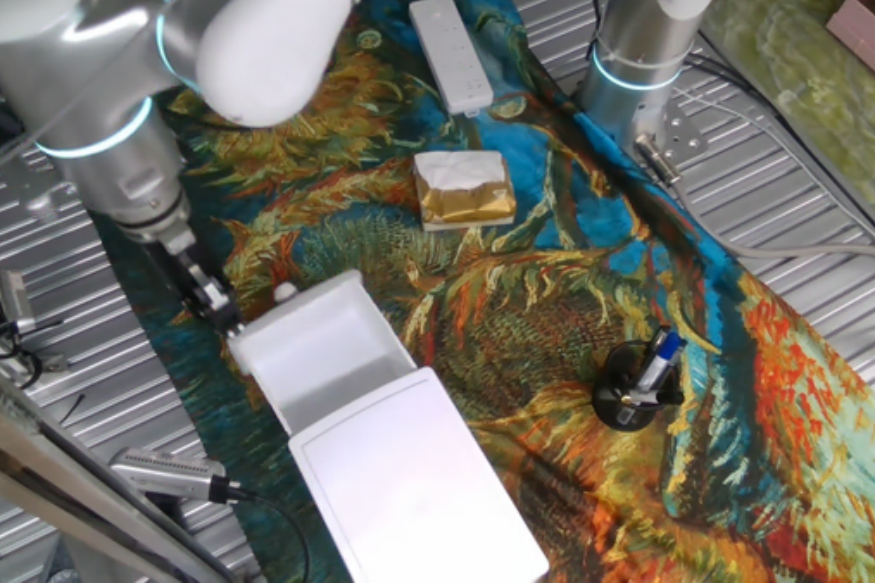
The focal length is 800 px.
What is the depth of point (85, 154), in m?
0.650
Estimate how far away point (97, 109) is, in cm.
61.4
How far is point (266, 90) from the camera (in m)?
0.570
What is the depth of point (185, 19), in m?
0.562
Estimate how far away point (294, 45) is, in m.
0.563
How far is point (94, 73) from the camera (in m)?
0.593
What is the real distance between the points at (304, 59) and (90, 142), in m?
0.193
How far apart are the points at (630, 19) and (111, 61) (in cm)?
65.0
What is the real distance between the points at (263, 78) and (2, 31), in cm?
17.8
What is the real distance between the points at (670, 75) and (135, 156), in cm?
71.9
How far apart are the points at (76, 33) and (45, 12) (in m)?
0.024
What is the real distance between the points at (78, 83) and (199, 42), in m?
0.112
